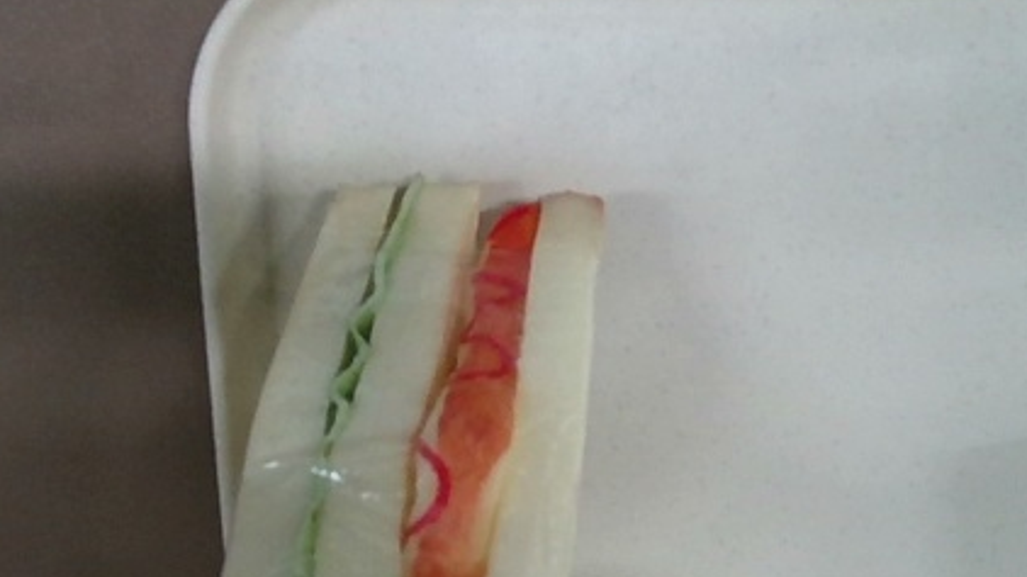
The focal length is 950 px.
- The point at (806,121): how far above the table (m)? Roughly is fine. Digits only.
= 0.00
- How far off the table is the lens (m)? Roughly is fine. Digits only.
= 0.19
